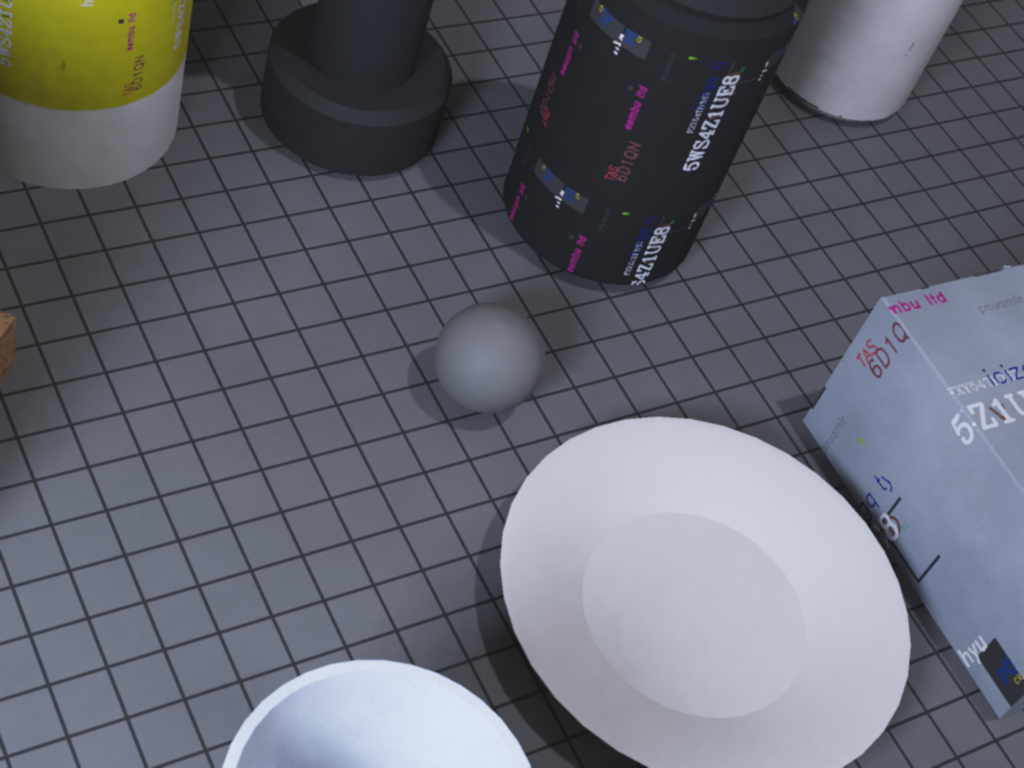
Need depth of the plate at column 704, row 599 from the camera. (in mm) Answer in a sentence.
From the lens, the plate at column 704, row 599 is about 567mm away.
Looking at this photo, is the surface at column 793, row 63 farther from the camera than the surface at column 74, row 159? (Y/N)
Y
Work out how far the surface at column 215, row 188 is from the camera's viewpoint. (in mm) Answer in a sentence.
In this image, the depth of the surface at column 215, row 188 is roughly 635mm.
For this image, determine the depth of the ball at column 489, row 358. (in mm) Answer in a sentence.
From the lens, the ball at column 489, row 358 is about 569mm away.
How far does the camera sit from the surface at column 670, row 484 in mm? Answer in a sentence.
The camera sees the surface at column 670, row 484 at a depth of 588mm.
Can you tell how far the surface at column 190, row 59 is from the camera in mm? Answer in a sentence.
Measured from the camera, the surface at column 190, row 59 is 677mm away.
